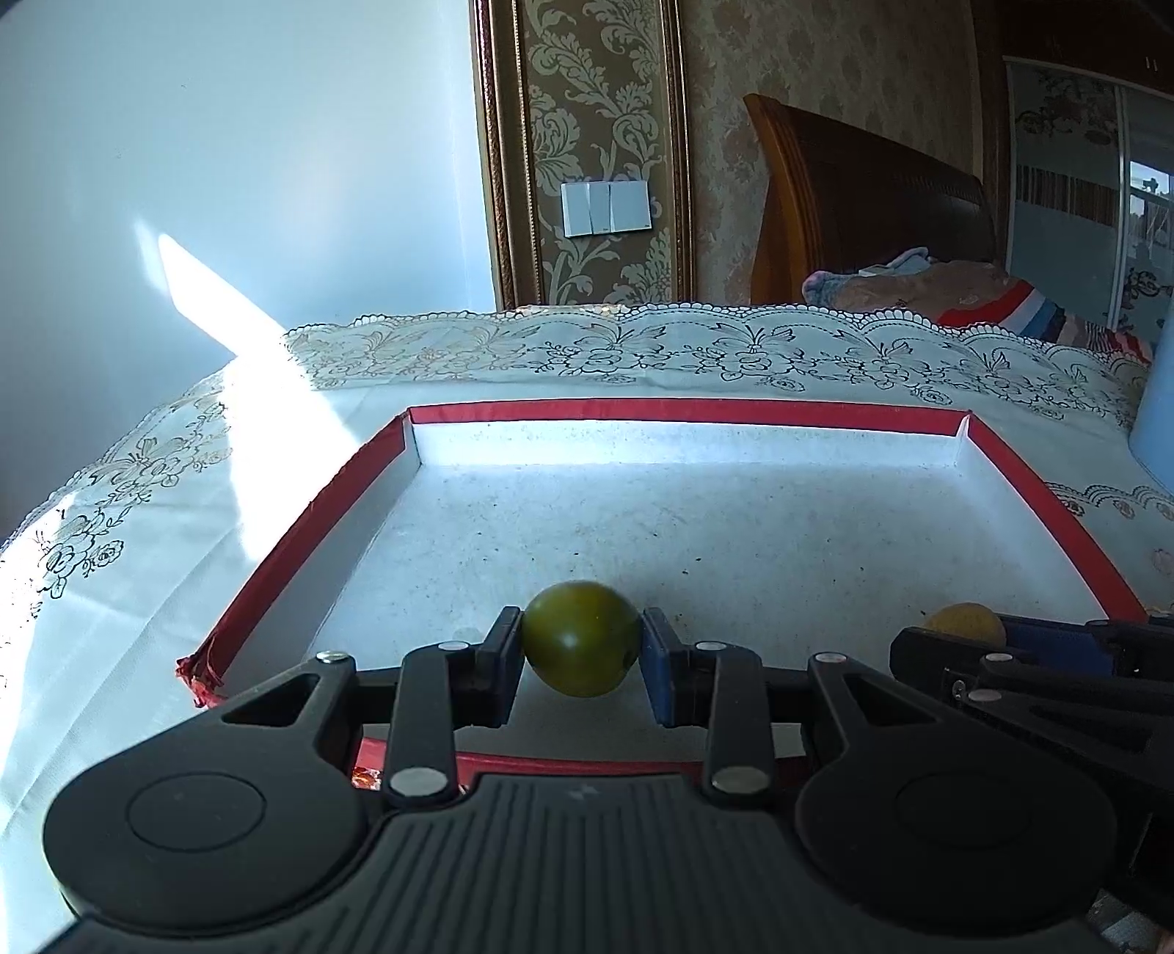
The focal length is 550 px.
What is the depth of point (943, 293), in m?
1.008
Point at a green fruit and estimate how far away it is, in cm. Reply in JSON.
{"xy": [580, 630], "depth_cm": 13.5}
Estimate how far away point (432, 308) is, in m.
0.802
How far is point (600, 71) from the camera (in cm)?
70.2
